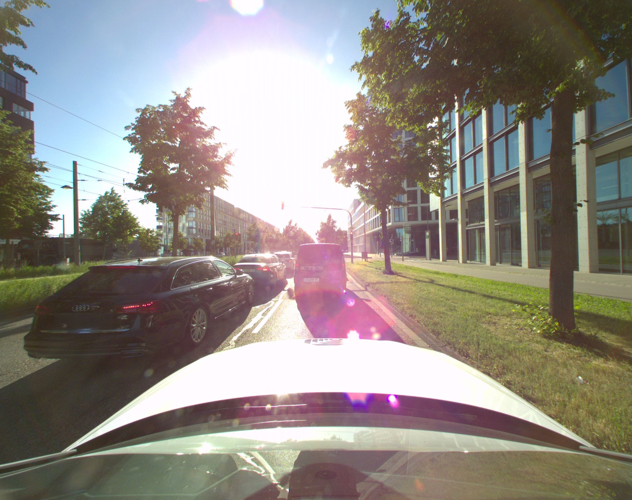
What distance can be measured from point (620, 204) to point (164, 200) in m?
24.6

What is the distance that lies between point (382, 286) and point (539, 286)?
20.4 feet

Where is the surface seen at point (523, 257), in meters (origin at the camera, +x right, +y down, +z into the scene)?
(14.56, 0.66, 16.99)

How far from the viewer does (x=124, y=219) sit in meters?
23.2

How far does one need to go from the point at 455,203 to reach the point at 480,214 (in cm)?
377

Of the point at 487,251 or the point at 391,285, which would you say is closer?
the point at 391,285

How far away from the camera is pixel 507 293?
24.0ft

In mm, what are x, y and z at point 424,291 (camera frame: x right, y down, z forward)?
(3433, 1410, 7825)

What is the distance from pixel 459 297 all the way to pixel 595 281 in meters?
8.22

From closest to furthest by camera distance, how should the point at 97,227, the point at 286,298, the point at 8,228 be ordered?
the point at 286,298
the point at 8,228
the point at 97,227

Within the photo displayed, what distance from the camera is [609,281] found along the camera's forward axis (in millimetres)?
9793

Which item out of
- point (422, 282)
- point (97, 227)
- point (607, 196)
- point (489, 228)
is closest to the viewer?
point (422, 282)

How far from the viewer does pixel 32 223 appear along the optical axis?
2399 centimetres

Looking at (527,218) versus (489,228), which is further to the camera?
(489,228)

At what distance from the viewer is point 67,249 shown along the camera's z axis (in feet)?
102

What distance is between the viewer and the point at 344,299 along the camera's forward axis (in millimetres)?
7406

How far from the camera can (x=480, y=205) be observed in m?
24.7

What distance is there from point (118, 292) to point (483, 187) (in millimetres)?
26005

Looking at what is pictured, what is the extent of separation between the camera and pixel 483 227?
24263 millimetres

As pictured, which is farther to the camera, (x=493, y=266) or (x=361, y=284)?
(x=493, y=266)

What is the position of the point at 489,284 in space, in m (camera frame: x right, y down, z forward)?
(6.59, 1.38, 9.21)

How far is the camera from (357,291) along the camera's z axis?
29.3 feet

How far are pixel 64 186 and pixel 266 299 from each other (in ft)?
76.1
